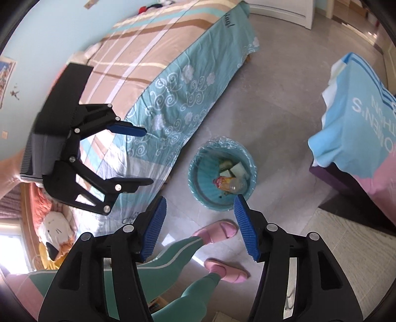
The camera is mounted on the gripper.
**How far away does the spot at (x=135, y=53) sit from the point where this was shot? No need to be exact.**
55cm.

**which one closer to camera, the spot at (x=312, y=251) or the spot at (x=130, y=71)?**
The spot at (x=312, y=251).

**Compare the depth of the spot at (x=210, y=231) and the orange drink bottle near (x=230, y=183). Which is farther?**
The spot at (x=210, y=231).

**Quick one: depth of the spot at (x=232, y=219)? No need to be exact.**
72cm.

**What's the depth to the spot at (x=297, y=169)? No need to be exact.**
64cm.

**How far back from the lens is the spot at (x=143, y=66)? No need to be exact.**
49cm.

**Measure how far the orange drink bottle near (x=230, y=183) and the spot at (x=135, y=53) are from each other. No need to be exact.**
76cm.

